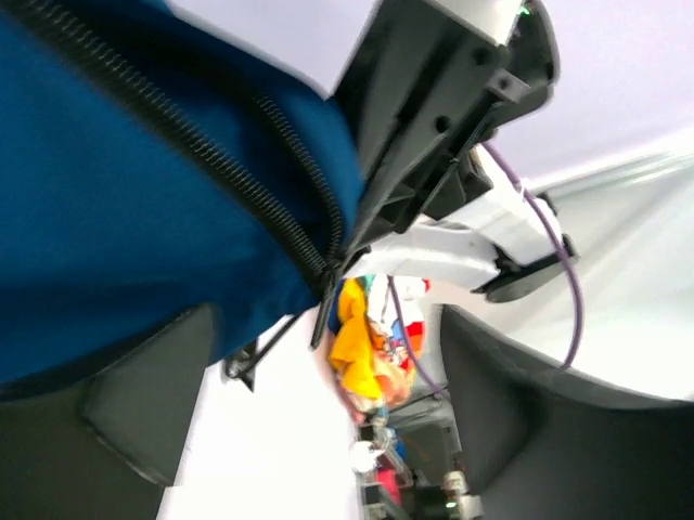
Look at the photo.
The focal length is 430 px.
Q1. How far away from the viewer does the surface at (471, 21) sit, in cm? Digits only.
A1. 18

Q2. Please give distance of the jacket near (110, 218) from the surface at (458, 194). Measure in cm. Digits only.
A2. 28

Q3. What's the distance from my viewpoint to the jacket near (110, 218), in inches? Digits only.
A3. 5

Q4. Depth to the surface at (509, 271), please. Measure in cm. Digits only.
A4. 51

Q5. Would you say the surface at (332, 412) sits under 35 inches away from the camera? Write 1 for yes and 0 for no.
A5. 1

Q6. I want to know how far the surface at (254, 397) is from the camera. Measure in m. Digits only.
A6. 0.46

